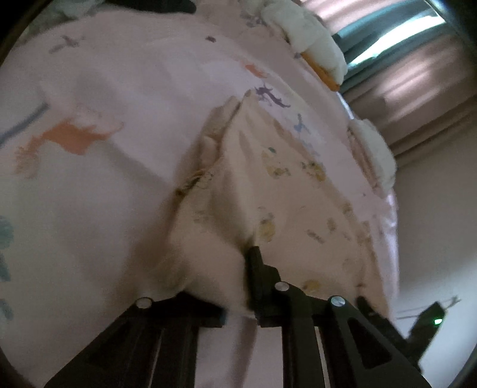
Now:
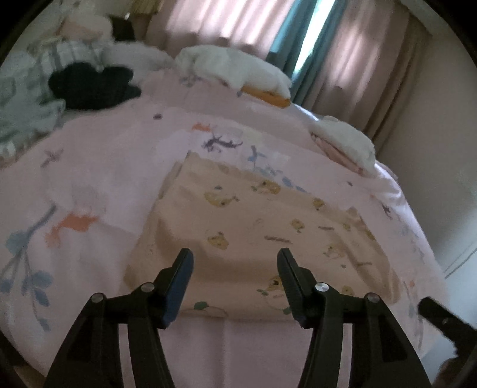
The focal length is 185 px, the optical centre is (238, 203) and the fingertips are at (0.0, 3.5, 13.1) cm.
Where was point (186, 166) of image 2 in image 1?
[244, 107]
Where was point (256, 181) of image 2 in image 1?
[305, 157]
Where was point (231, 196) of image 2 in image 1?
[283, 167]
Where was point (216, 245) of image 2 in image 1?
[264, 233]
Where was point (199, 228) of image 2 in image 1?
[252, 200]
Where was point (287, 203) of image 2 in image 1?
[327, 196]
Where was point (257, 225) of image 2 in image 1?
[301, 213]
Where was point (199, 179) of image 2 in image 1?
[256, 130]
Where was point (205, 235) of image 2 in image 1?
[257, 213]
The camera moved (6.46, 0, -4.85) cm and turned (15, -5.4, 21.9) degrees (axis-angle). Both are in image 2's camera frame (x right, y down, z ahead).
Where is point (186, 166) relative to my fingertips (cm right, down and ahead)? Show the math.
Match in image 1: (244, 107)
Lens distortion: noticeable, but triangulation still works here
Corrected for the turn = (244, 107) rotated by (-15, 5.4, -21.9) degrees = (235, 162)
Parallax in x = 235 - 186 = 49 px
Pixels from centre = 235 - 238 = -3 px
Depth = (focal length * move right - pixels from centre * move ahead) / parallax = (185 * 6.46 - (-3) * (-4.85)) / 49 = (1195.1 - 14.55) / 49 = 1180.55 / 49 = 24.1 cm
Right of the camera ~ -7.1 cm
Down from the camera ~ -5.2 cm
Offset = (right, down, depth) - fingertips = (-7.1, -5.2, 24.1) - (0.0, 3.5, 13.1) = (-7.1, -8.7, 11.0) cm
Between the fingers? no
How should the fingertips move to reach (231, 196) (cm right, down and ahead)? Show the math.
Match in image 1: (283, 167)
Lens distortion: small
Corrected for the turn = (283, 167) rotated by (-15, 5.4, -21.9) degrees = (292, 197)
Parallax in x = 292 - 231 = 61 px
Pixels from centre = 292 - 238 = 54 px
Depth = (focal length * move right - pixels from centre * move ahead) / parallax = (185 * 6.46 - 54 * (-4.85)) / 61 = (1195.1 - (-261.9)) / 61 = 1457 / 61 = 23.9 cm
Right of the camera = (x - centre x) * depth / focal length = (231 - 238) * 23.9 / 185 = -0.9 cm
Down from the camera = (y - centre y) * depth / focal length = (196 - 203) * 23.9 / 185 = -0.9 cm
Offset = (right, down, depth) - fingertips = (-0.9, -0.9, 23.9) - (0.0, 3.5, 13.1) = (-0.9, -4.4, 10.8) cm
Between the fingers? no
